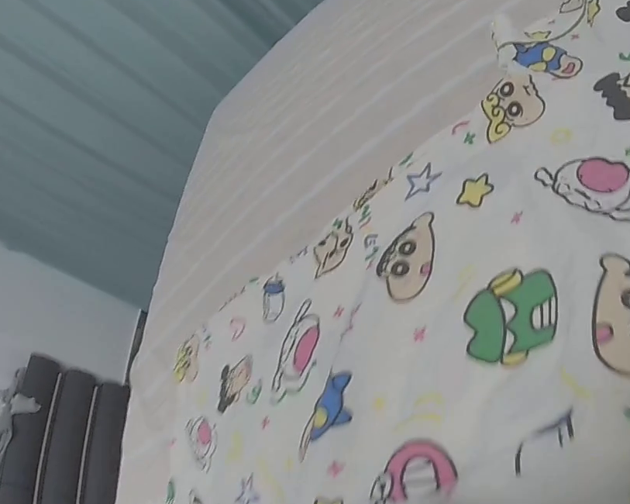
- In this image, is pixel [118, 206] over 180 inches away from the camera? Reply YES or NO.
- NO
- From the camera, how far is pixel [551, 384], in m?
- 0.127 meters
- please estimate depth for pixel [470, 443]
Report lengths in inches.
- 5.6 inches
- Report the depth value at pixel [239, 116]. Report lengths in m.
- 0.909 meters
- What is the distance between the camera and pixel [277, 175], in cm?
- 49.4 centimeters
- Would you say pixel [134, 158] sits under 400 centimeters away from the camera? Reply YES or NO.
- YES
